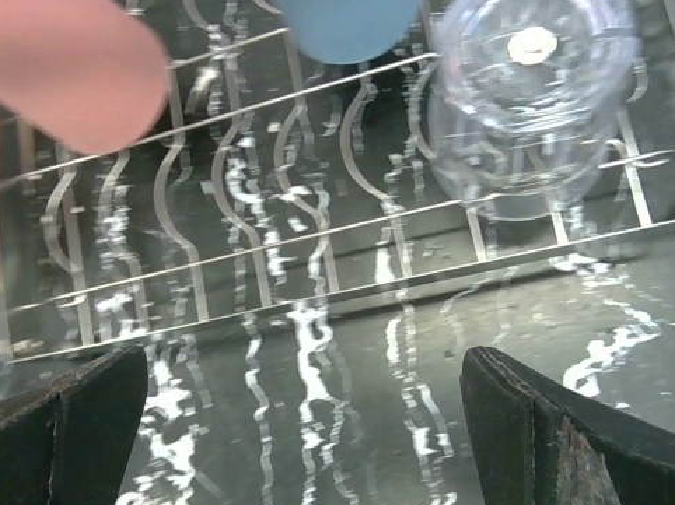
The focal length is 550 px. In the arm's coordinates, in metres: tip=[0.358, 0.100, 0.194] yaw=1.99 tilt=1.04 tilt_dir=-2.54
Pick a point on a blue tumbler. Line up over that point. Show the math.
Blue tumbler: pixel (350, 6)
Where the gripper would land: (400, 364)
Error right in the picture ≈ -0.007 m
Error up in the picture ≈ 0.164 m
Picture right, in the arm's axes = (cos(yaw), sin(yaw)) = (cos(1.99), sin(1.99)) = (-0.407, 0.913)
Picture up, in the arm's axes = (-sin(yaw), cos(yaw)) = (-0.913, -0.407)
Move = error right × picture right + error up × picture up = -0.007 × (-0.407, 0.913) + 0.164 × (-0.913, -0.407) = (-0.147, -0.073) m
Target = tip + move = (0.358, 0.100) + (-0.147, -0.073) = (0.211, 0.027) m
Distance to move = √((-0.147)² + (-0.073)²) = 0.164 m
Lined up before moving (within 0.02 m)? 0.164 ≥ 0.02, so no
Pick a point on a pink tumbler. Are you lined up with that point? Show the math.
Pink tumbler: pixel (14, 20)
Where the gripper would land: (400, 364)
Error right in the picture ≈ -0.141 m
Error up in the picture ≈ 0.144 m
Picture right, in the arm's axes = (cos(yaw), sin(yaw)) = (cos(1.99), sin(1.99)) = (-0.407, 0.913)
Picture up, in the arm's axes = (-sin(yaw), cos(yaw)) = (-0.913, -0.407)
Move = error right × picture right + error up × picture up = -0.141 × (-0.407, 0.913) + 0.144 × (-0.913, -0.407) = (-0.074, -0.187) m
Target = tip + move = (0.358, 0.100) + (-0.074, -0.187) = (0.284, -0.087) m
Distance to move = √((-0.074)² + (-0.187)²) = 0.201 m
Lined up (within 0.02 m)? 0.201 ≥ 0.02, so no
